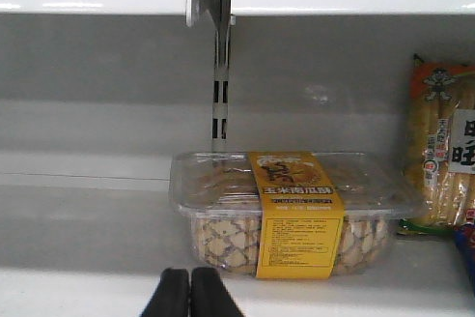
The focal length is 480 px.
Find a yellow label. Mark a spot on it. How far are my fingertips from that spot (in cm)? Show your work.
Where the fingertips would meet: at (189, 303), depth ≈ 12.0 cm
Yellow label: at (290, 213), depth ≈ 42.7 cm
Forward = object depth - fingertip depth = 42.7 - 12.0 = 30.7 cm
Right of the fingertips ≈ 9.0 cm
Down from the fingertips ≈ -0.4 cm
Distance = √(forward² + right² + down²) = √(30.7² + 9.0² + (-0.4)²) = 32.0 cm
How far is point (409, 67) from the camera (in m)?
0.57
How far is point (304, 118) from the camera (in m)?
0.61
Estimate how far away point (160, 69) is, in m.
0.61
